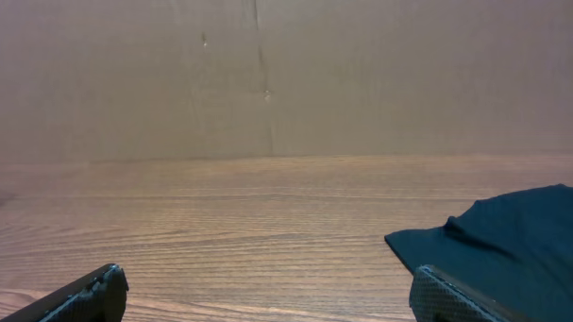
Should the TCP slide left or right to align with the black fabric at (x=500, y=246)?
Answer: Right
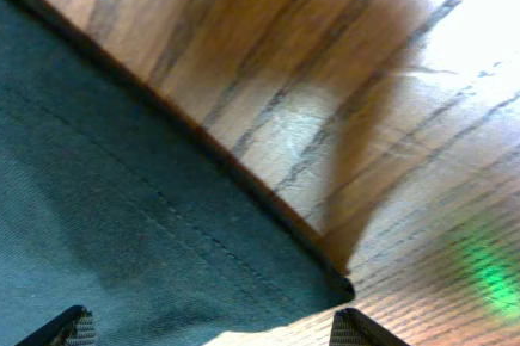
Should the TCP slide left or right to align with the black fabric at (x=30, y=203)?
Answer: Left
